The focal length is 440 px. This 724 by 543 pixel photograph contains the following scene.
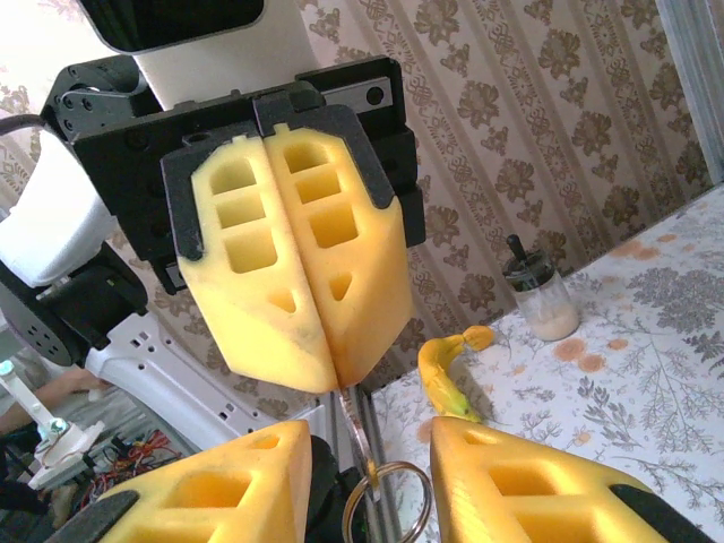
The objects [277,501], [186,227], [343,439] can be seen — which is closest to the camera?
[277,501]

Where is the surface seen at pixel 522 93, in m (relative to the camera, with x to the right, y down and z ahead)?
(0.242, -0.274, 0.677)

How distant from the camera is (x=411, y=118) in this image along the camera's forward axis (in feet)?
2.20

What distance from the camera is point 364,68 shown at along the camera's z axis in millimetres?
144

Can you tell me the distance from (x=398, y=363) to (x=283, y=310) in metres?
0.72

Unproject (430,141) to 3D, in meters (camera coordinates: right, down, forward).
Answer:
(0.101, -0.200, 0.685)

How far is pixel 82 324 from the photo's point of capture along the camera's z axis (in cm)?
37.6

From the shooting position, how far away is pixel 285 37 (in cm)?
13.3

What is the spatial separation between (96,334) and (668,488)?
0.50 m

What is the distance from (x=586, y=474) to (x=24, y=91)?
0.80m

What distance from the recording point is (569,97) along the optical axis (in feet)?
2.25

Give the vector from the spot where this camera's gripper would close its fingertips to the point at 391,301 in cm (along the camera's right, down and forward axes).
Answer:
(0.5, -2.9, 0.7)

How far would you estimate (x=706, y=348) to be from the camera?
44.7 centimetres

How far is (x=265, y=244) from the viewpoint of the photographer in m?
0.10

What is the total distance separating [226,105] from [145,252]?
5.7cm

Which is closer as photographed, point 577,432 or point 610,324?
point 577,432

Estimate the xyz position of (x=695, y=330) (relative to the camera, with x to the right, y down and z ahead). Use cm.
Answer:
(35.6, 6.5, 47.2)

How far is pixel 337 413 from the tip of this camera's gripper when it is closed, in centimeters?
65.6

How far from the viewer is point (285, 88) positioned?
0.13 metres

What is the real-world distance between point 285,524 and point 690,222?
0.75 metres

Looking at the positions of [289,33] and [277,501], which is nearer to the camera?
[277,501]

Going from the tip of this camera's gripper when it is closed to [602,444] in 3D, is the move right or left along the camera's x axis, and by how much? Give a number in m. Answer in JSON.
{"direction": "right", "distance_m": 0.227}

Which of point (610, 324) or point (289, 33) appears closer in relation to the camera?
point (289, 33)

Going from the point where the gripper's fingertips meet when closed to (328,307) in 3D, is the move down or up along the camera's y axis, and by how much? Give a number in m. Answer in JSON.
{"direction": "up", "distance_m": 0.028}

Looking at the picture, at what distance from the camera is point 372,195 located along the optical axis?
0.10m

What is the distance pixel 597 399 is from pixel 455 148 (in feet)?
1.35

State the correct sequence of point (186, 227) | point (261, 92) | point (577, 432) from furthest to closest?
point (577, 432) > point (261, 92) > point (186, 227)
